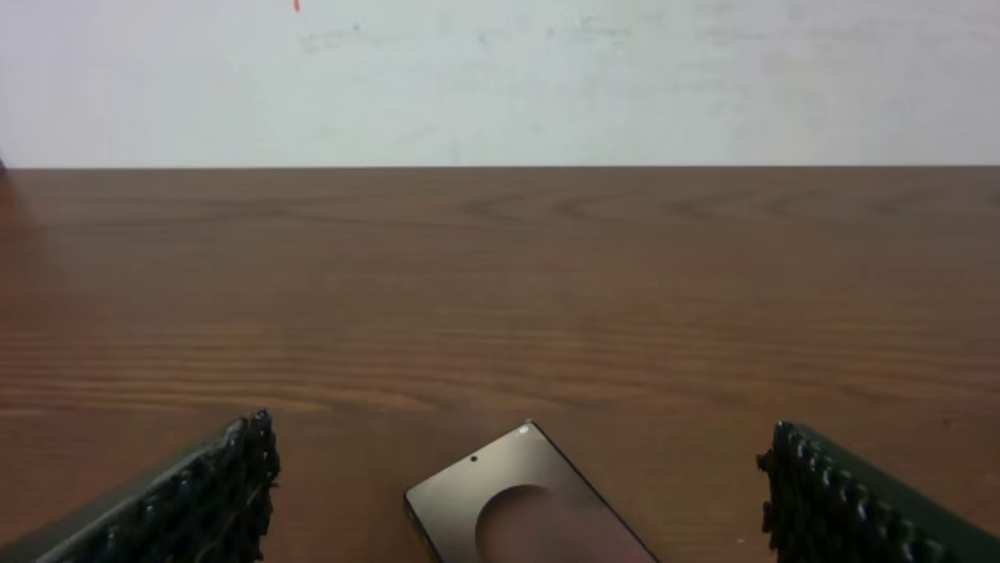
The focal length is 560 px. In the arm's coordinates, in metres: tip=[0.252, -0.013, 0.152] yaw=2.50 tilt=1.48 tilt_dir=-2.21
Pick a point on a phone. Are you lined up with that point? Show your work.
Phone: at (508, 508)
Where the gripper would land if it went straight down: below the image
Offset right in the image: about -0.009 m
Offset up in the image: about 0.093 m
Image right, in the arm's axes = (cos(yaw), sin(yaw)) = (cos(2.50), sin(2.50)) = (-0.801, 0.598)
Image up, in the arm's axes = (-sin(yaw), cos(yaw)) = (-0.598, -0.801)
Move = offset right * image right + offset up * image up = -0.009 * (-0.801, 0.598) + 0.093 * (-0.598, -0.801) = (-0.048, -0.080) m
New position = tip + move = (0.252, -0.013) + (-0.048, -0.080) = (0.204, -0.093) m
Length of the move = sqrt((-0.048)^2 + (-0.080)^2) = 0.093 m
Lined up (within 0.02 m)? 0.093 >= 0.02, so no
